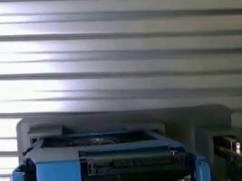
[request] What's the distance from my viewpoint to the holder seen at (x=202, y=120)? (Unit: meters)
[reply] ~0.382 m
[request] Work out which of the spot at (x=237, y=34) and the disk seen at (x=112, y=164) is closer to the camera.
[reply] the disk seen at (x=112, y=164)
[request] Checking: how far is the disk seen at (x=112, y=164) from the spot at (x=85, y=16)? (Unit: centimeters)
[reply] ~19.4 cm
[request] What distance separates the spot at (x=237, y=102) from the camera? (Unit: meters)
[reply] ~0.391 m
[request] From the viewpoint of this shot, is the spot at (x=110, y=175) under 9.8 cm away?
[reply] no
